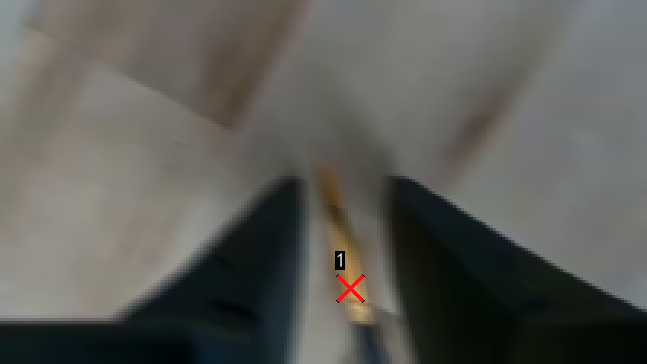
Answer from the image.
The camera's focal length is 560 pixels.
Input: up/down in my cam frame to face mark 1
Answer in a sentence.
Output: The answer is down.
